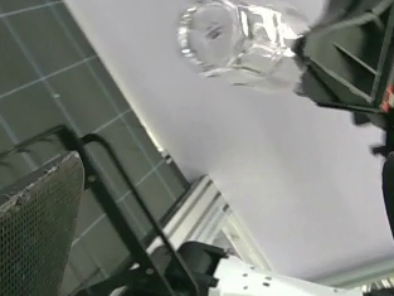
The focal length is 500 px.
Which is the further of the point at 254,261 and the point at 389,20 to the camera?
the point at 254,261

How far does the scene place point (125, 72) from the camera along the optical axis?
90.1 centimetres

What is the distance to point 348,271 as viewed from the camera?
945 mm

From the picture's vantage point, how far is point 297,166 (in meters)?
0.89

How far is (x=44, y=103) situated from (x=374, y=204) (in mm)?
574

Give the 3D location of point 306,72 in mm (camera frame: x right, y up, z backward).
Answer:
(72, 49, -317)

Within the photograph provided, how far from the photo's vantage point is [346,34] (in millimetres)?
332

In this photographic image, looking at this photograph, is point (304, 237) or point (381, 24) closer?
point (381, 24)

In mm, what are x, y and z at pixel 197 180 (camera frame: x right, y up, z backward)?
(2, -62, -967)

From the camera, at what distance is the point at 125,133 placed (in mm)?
848

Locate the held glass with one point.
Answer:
(242, 39)

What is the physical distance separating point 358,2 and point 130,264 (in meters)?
0.53

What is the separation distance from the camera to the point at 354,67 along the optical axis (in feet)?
1.12

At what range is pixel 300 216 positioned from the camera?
93.7 cm

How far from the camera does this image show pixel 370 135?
810 mm

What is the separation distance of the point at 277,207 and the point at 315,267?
14.6cm

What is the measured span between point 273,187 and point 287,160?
2.57 inches

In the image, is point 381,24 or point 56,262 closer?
point 56,262
